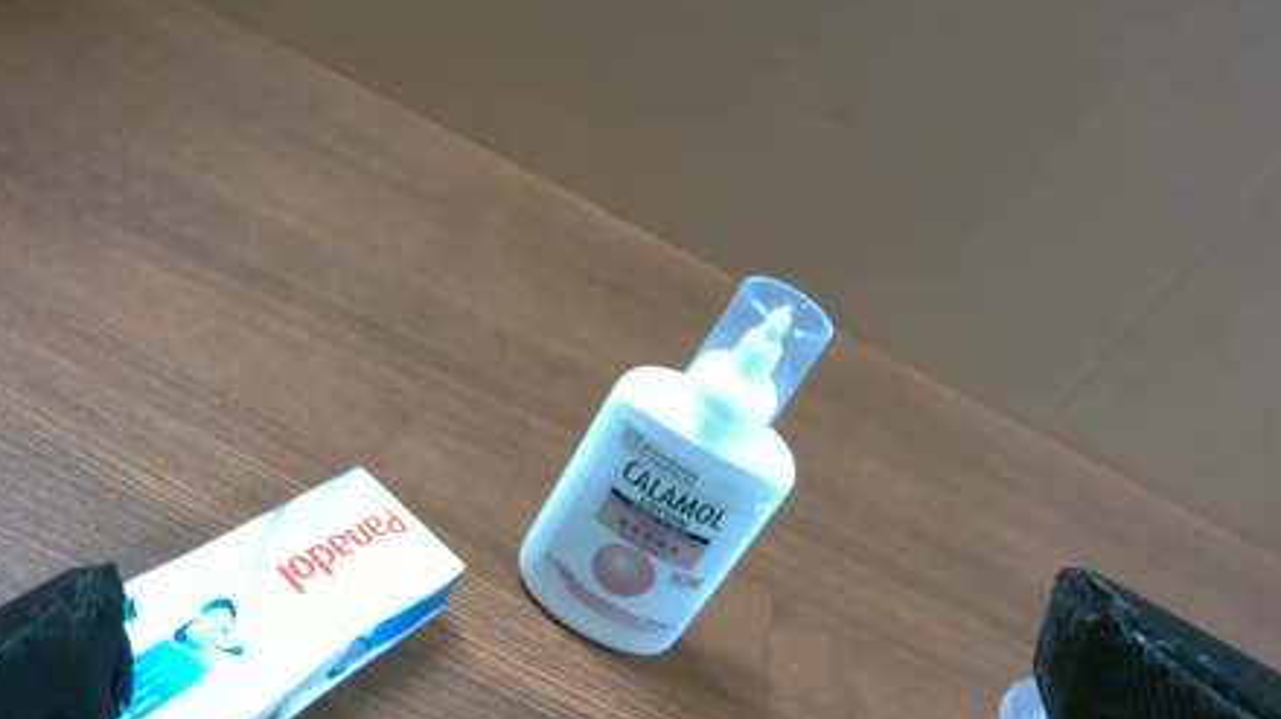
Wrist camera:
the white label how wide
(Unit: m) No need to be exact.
0.05m

